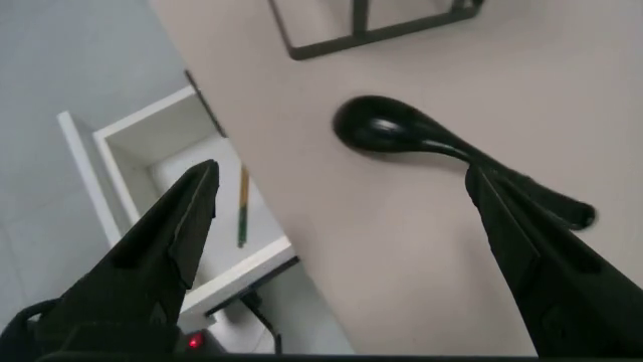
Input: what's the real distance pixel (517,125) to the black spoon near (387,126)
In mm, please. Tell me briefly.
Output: Straight line: 82mm.
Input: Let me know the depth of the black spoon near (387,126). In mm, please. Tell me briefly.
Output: The depth is 184mm.
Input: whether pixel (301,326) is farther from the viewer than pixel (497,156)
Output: yes
